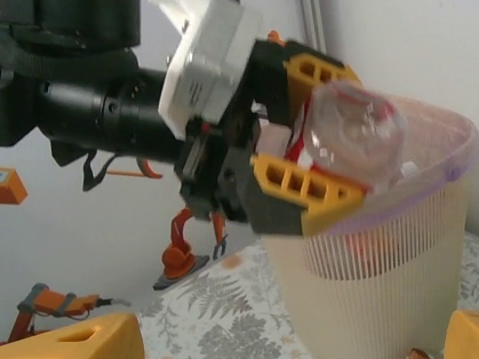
Approach-axis distance from fingertips to the bin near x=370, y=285, please. In centimetres, please. Return JSON. Answer: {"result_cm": 29.6}
From the jaws, how far left or right is the bin? In centimetres, please. Return JSON. Count left as positive. Answer: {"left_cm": -8.1}
